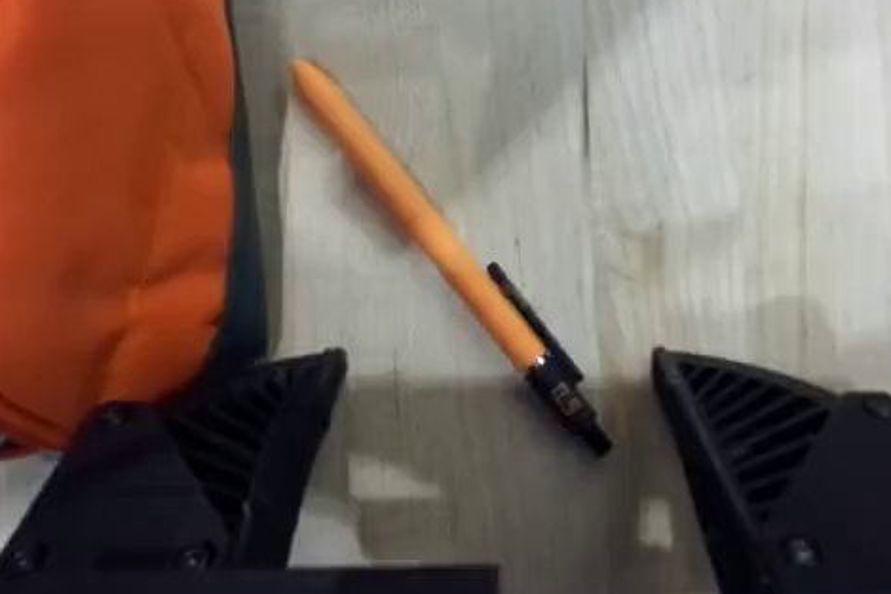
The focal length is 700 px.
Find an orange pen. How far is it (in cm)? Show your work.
Pixel: (436, 243)
Endpoints: (293, 66), (611, 441)
Apparent size = √((611 − 293)² + (441 − 66)²) = 492 px
Real size ≈ 14.6 cm
Distance from the camera = focal length × real size ÷ apparent size = 700 × 14.6 ÷ 492 = 20.8 cm
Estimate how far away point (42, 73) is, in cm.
13.6
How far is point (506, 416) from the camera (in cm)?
20.9
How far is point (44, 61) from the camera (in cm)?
13.6
